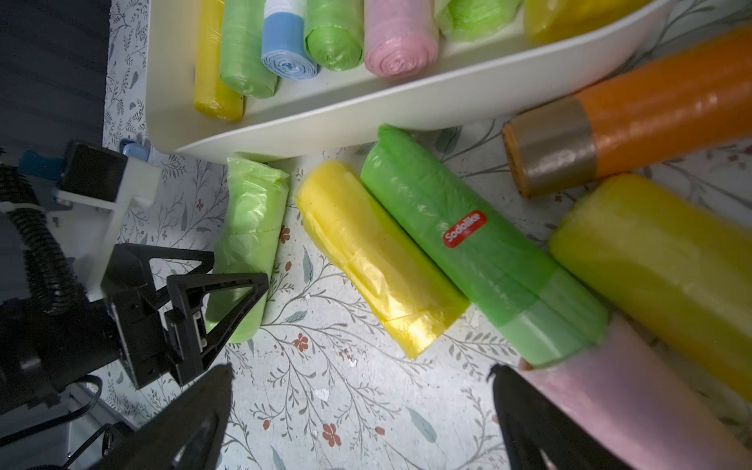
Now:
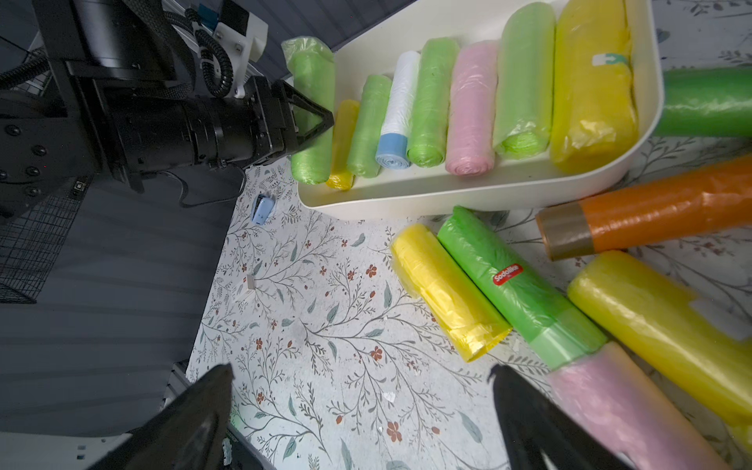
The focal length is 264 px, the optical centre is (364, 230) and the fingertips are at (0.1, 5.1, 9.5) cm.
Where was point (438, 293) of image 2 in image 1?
[365, 268]
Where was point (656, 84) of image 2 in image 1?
out of view
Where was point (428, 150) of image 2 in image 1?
[335, 35]
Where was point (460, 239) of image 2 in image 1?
[393, 179]
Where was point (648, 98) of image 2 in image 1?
out of view
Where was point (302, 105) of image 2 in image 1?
out of view
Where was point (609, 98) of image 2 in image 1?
out of view
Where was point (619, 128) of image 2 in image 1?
out of view
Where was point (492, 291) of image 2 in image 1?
[443, 255]
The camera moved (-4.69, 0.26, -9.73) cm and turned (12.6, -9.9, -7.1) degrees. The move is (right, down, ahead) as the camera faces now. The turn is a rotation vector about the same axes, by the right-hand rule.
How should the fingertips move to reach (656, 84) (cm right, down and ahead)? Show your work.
Match in image 1: out of view, so can't triangulate
Depth ≈ 17.3 cm
Right of the camera ≈ 19.3 cm
Down from the camera ≈ -8.9 cm
From the fingertips = (right, down, depth) - fingertips = (19.3, -8.9, 17.3) - (0.1, 5.1, 9.5) = (19.2, -14.0, 7.8) cm
If I closed now, would that point be between the fingertips? no
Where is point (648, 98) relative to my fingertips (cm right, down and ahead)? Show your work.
Match in image 1: out of view, so can't triangulate
Depth ≈ 18.6 cm
Right of the camera ≈ 20.2 cm
Down from the camera ≈ -8.7 cm
From the fingertips = (right, down, depth) - fingertips = (20.2, -8.7, 18.6) - (0.1, 5.1, 9.5) = (20.1, -13.8, 9.1) cm
If I closed now, would that point be between the fingertips? no
